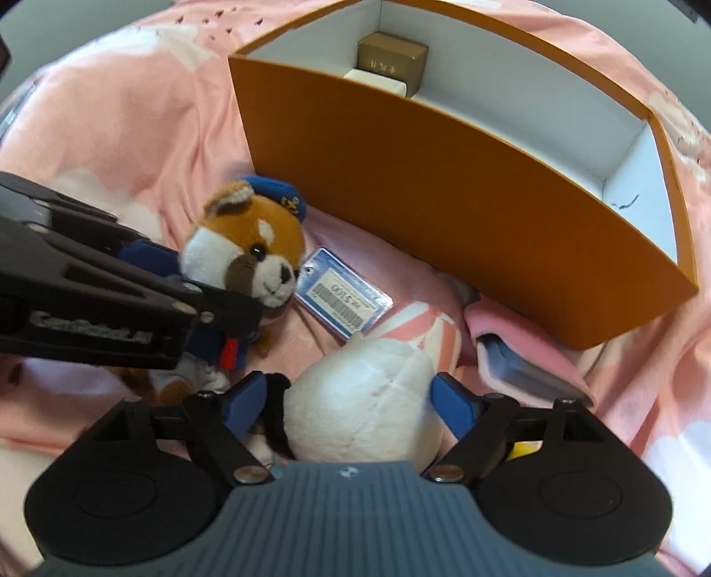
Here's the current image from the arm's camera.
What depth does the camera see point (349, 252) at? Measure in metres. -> I'd say 0.217 metres.
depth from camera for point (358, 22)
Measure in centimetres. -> 22.8 centimetres.
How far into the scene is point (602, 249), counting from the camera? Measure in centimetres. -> Estimated at 12.6 centimetres.
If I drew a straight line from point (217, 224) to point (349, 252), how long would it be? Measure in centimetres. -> They're about 9.8 centimetres apart.
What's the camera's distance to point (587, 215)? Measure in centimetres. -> Around 11.9 centimetres.
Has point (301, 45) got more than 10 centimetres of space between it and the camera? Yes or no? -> yes
